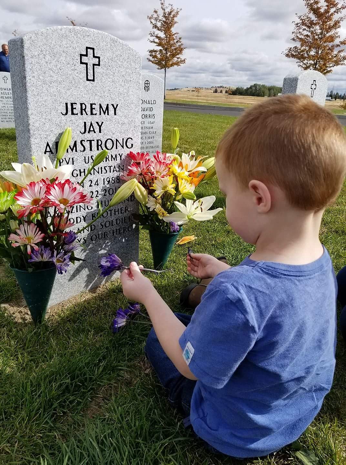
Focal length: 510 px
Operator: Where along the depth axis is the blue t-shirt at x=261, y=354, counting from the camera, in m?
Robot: approximately 0.84 m
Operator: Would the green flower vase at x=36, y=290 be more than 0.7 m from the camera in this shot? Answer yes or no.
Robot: yes
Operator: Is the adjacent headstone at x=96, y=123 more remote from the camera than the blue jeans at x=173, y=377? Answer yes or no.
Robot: yes
